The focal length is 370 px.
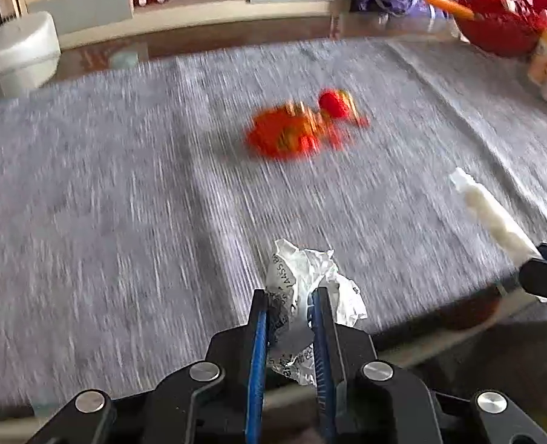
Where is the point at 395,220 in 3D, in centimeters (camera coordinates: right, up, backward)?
(10.0, 0.1, -29.5)

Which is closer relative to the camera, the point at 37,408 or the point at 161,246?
the point at 37,408

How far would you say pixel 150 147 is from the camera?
339 mm

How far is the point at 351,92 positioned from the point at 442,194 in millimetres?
170

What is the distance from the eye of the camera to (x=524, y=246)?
15.3 cm

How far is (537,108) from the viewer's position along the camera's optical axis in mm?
435

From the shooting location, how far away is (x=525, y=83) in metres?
0.48

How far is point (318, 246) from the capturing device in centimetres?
27.6

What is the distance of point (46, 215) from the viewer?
28.4 cm

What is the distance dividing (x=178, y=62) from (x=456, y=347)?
0.62 metres

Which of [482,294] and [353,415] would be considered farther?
[482,294]

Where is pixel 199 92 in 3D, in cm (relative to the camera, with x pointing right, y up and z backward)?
(-8.5, 14.6, -40.0)

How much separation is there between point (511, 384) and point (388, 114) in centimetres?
37.6

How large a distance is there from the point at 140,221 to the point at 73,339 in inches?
4.28

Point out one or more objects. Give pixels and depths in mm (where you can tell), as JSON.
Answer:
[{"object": "crumpled white wrapper", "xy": [304, 282], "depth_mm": 122}, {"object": "crushed red wrapper", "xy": [285, 135], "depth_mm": 315}, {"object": "tube", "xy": [491, 215]}]

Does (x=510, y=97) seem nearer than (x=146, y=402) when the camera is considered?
No

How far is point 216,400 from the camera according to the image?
74 mm

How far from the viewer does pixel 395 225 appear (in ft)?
0.96
